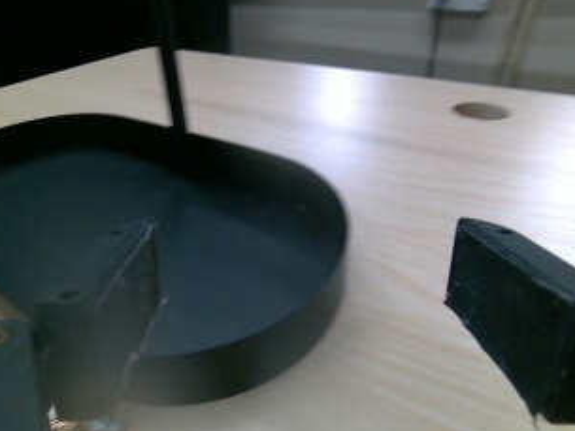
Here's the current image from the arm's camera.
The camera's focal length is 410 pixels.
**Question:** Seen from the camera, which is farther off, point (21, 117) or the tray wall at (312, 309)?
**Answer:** Point (21, 117)

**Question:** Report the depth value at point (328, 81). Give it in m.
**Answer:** 0.489 m

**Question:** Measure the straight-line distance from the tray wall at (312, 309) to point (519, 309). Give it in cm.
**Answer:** 8.9 cm

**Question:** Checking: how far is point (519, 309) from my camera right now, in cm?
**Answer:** 7.5 cm

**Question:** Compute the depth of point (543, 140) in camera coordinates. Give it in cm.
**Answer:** 33.8 cm

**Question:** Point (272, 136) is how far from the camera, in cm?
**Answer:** 35.9 cm

